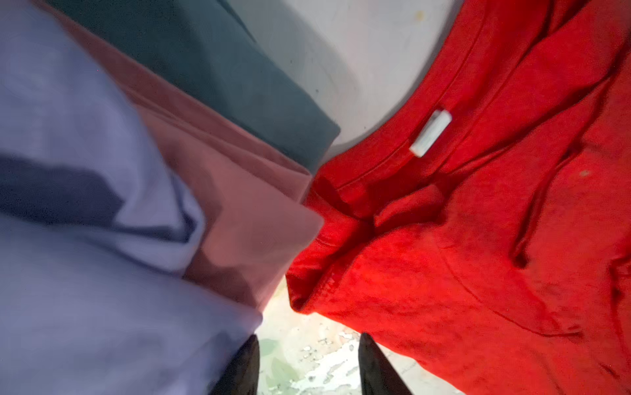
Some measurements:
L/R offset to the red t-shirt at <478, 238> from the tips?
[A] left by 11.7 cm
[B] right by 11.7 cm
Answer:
[B]
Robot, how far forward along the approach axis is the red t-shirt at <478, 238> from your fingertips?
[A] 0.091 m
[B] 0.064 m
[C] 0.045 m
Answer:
[B]
